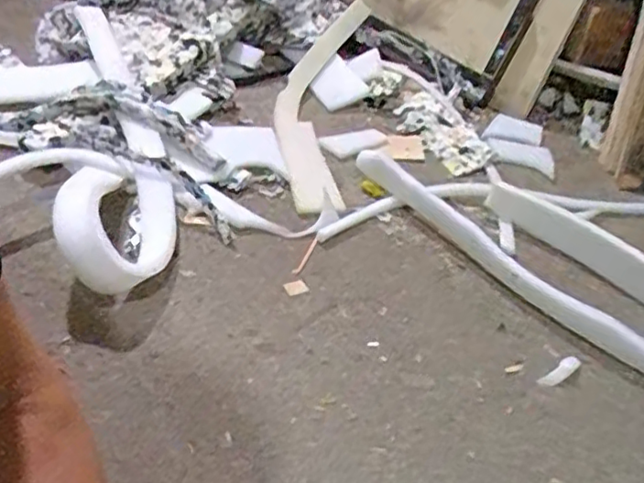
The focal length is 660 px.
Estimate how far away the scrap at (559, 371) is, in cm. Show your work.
Endpoints: (543, 386), (577, 358)
Real size: about 3.8 cm
Size in the image = sqrt((577 - 543)^2 + (386 - 358)^2) = 44 px
Distance from the camera = focal length * real size / size in the image = 660 * 3.8 / 44 = 57.0 cm
